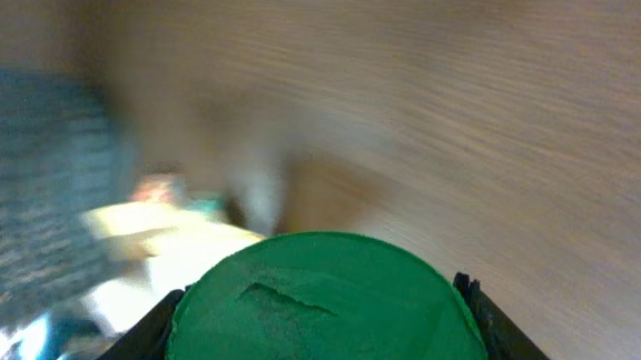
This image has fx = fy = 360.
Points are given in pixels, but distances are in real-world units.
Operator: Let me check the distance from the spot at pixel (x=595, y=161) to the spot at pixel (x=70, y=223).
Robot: 63.1 cm
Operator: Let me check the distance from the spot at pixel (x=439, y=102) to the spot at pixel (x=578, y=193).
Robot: 8.6 cm
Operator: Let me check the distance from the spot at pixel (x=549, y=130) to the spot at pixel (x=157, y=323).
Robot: 19.1 cm
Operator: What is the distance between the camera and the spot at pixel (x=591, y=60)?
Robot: 16.6 cm
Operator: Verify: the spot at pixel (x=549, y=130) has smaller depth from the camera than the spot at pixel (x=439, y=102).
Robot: Yes
